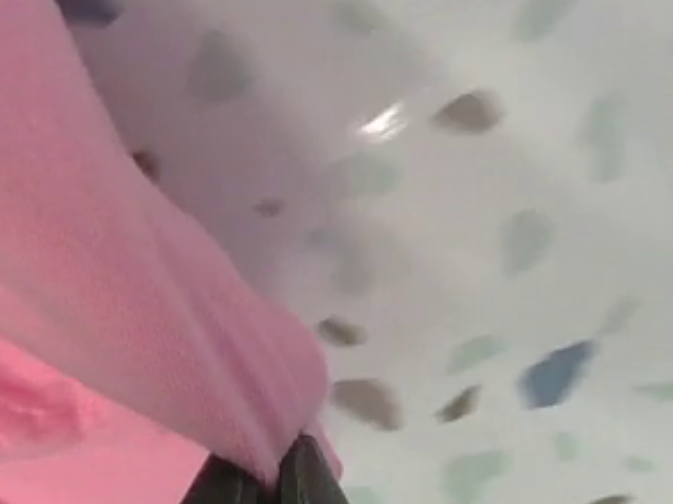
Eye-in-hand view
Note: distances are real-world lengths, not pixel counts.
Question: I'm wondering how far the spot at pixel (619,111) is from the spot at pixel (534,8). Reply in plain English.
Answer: About 0.027 m.

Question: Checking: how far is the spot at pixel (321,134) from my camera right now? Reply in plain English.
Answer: It's roughly 0.176 m from the lens.

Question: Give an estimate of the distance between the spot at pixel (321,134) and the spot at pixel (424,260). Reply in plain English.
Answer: approx 0.036 m

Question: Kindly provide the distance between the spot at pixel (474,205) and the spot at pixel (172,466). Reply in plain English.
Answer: Straight line: 0.088 m.

